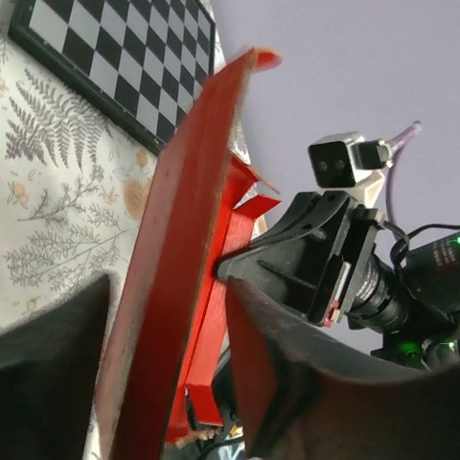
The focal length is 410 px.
The distance from the fingertips to the black-and-white checkered board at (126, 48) is 38.4 centimetres.
